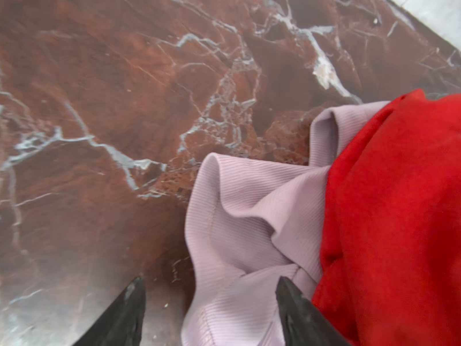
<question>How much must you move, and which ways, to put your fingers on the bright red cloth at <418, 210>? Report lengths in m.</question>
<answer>About 0.094 metres to the right, 0.036 metres up and 0.008 metres forward.</answer>
